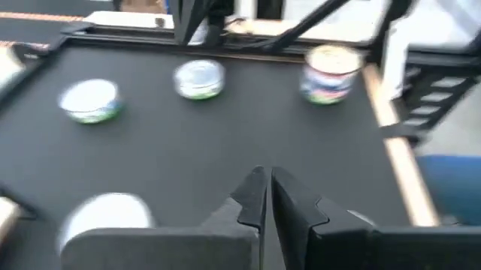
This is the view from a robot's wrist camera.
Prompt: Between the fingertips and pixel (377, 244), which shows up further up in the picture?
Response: The fingertips.

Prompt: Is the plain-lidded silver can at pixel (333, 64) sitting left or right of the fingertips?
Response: right

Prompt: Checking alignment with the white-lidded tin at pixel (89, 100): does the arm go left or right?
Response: left

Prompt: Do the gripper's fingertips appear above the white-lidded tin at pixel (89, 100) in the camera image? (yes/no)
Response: No.

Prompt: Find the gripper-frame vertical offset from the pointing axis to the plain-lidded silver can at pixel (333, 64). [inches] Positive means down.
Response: -1.2

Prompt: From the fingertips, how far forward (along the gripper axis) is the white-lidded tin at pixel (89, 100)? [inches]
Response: 12.1

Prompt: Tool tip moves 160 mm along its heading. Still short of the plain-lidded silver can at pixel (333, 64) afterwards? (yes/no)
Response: Yes.

